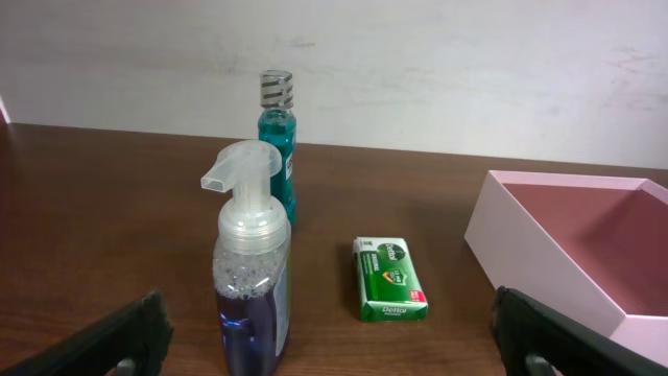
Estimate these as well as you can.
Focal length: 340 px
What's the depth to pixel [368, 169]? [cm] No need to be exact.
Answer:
Roughly 56 cm.
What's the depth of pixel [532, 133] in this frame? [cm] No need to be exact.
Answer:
Approximately 63 cm.
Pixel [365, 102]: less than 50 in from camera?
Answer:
yes
